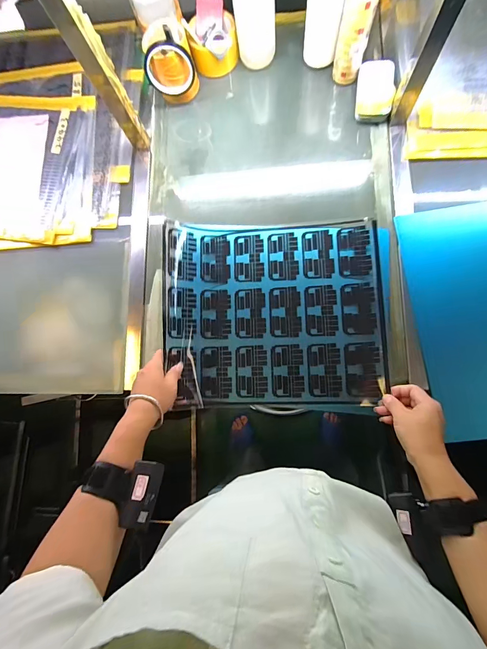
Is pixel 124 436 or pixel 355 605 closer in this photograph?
pixel 355 605

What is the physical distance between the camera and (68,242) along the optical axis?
63.2 cm

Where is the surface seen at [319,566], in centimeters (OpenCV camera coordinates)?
(5.4, 17.1, 22.3)

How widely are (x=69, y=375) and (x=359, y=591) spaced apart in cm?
61.8

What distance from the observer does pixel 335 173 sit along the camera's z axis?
0.603 meters

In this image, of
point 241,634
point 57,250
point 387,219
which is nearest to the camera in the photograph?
point 241,634

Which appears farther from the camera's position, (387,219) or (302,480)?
(387,219)

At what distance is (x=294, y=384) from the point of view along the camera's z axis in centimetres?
55.0

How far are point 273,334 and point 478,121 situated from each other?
54.0 centimetres

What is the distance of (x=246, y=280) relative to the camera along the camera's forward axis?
585mm

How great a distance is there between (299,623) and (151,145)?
74.0 cm

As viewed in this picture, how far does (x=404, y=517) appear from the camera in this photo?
39.2cm

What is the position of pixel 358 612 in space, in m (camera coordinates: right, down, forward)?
(0.074, 0.183, 0.201)

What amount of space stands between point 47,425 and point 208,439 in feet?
1.935

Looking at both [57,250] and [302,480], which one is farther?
[57,250]

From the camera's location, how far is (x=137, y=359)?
1.936ft

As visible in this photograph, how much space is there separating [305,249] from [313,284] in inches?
2.68

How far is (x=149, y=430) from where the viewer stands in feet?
1.467

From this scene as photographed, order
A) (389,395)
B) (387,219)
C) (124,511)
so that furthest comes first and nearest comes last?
(387,219) > (389,395) > (124,511)

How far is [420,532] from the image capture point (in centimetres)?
38.2

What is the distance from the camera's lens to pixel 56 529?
0.343m

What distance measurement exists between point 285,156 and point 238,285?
27.5cm

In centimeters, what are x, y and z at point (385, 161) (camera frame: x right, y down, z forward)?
(26.4, -30.3, 58.5)
